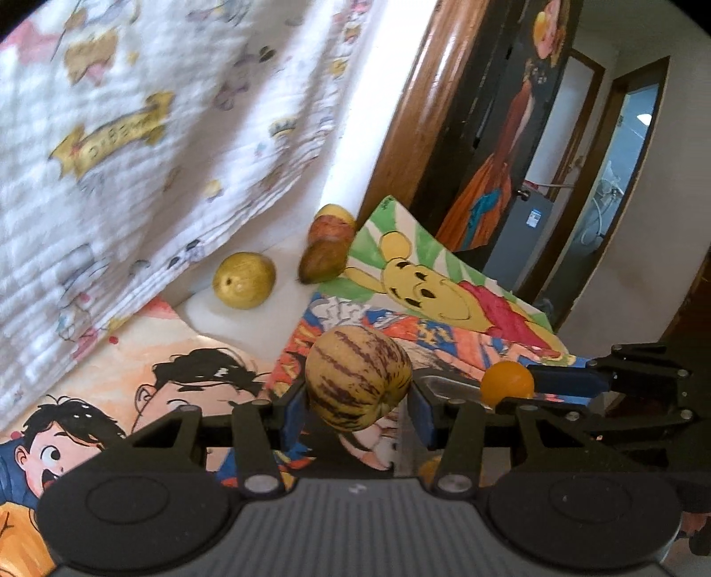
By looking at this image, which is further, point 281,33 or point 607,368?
point 281,33

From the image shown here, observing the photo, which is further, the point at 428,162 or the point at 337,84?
the point at 428,162

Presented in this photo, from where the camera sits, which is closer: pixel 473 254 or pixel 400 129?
pixel 400 129

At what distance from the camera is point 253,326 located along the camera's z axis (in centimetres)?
29.3

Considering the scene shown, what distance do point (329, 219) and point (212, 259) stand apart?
0.193 m

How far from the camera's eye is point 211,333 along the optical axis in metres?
0.264

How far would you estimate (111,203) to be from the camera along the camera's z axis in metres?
0.127

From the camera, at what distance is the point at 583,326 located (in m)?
1.289

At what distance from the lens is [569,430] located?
74mm

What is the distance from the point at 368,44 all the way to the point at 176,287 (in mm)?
440

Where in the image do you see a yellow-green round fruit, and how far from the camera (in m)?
(244, 280), 0.276 m

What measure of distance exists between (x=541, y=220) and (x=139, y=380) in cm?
204.0

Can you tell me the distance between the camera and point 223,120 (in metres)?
0.202

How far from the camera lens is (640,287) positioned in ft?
3.031

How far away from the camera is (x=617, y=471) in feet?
0.161

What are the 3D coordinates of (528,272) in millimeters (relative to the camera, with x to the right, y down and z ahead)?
(1278, -267, 2249)

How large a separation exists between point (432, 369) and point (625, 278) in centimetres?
129.9

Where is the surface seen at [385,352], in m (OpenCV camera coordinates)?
(0.012, 0.020, 0.147)
